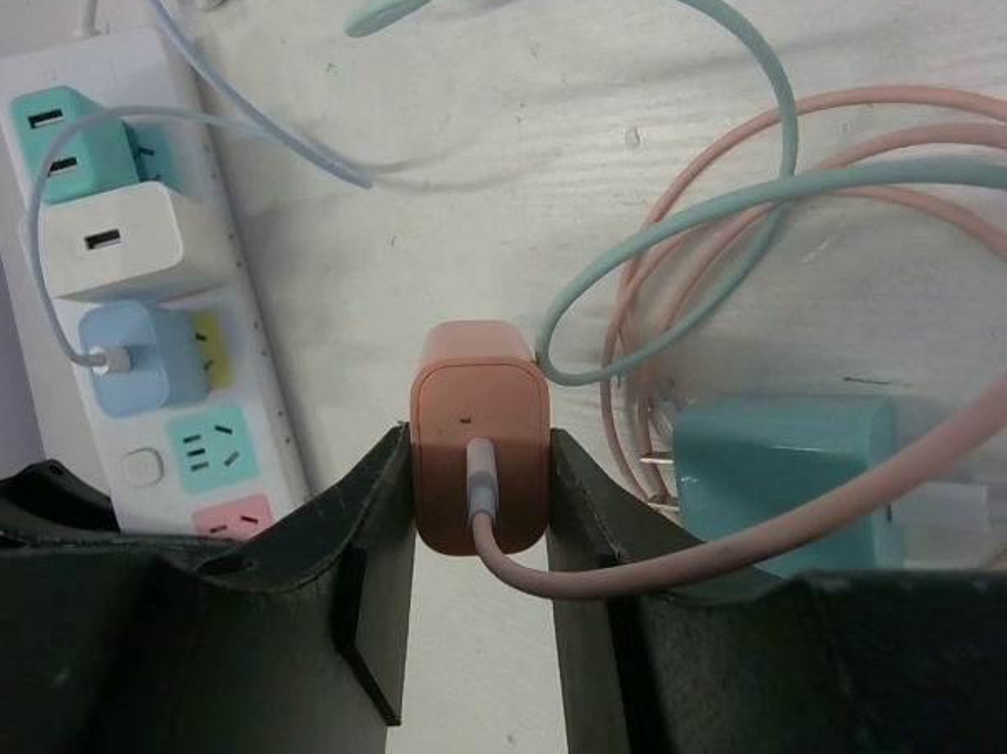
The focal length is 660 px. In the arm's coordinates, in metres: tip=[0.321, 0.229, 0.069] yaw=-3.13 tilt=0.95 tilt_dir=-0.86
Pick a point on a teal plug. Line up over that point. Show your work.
Teal plug: pixel (753, 455)
Spot straight below the gripper: (618, 396)
Error right in the picture ~ 0.049 m
Error up in the picture ~ -0.001 m
Picture right, in the arm's axes = (cos(yaw), sin(yaw)) = (cos(-3.13), sin(-3.13)) = (-1.000, -0.012)
Picture up, in the arm's axes = (-sin(yaw), cos(yaw)) = (0.012, -1.000)
Move = error right * picture right + error up * picture up = 0.049 * (-1.000, -0.012) + (-0.001) * (0.012, -1.000) = (-0.049, 0.000) m
Goal = tip + move = (0.321, 0.229) + (-0.049, 0.000) = (0.272, 0.229) m
Length of the move = sqrt((-0.049)**2 + 0.000**2) = 0.049 m
Already lined up (within 0.02 m)? 0.049 >= 0.02, so no
